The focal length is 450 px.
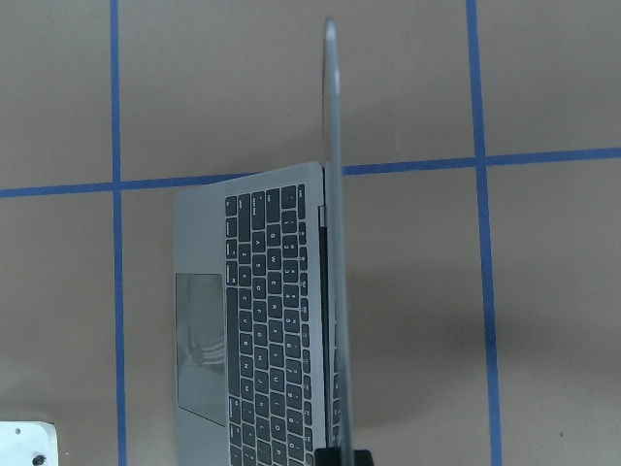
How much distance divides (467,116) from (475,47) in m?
0.073

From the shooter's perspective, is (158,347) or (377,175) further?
(158,347)

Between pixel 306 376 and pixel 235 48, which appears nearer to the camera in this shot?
pixel 306 376

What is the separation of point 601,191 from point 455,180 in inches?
5.37

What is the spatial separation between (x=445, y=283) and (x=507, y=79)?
216 millimetres

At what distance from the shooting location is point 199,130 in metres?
0.511

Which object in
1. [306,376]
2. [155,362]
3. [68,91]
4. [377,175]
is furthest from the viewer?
[68,91]

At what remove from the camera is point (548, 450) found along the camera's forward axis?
1.410 ft

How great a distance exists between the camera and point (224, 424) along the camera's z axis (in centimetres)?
47.1

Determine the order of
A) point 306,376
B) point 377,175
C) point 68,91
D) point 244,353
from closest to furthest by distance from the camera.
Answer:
point 306,376 → point 244,353 → point 377,175 → point 68,91

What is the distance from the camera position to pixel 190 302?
494 millimetres

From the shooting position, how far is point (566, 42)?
1.465 ft

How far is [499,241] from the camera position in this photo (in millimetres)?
448

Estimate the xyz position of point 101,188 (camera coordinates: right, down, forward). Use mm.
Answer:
(-246, -54, 530)

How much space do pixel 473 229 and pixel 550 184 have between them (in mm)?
86

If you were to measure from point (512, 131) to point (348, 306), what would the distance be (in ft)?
0.793

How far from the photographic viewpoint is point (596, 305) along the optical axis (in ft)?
1.411

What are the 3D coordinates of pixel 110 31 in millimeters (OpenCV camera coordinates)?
(-240, -243, 537)

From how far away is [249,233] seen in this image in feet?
1.364

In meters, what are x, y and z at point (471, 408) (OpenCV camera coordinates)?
(0.158, 0.170, 0.442)

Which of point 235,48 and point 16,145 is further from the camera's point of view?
point 16,145

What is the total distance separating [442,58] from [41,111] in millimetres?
475

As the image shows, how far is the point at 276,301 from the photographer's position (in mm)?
379
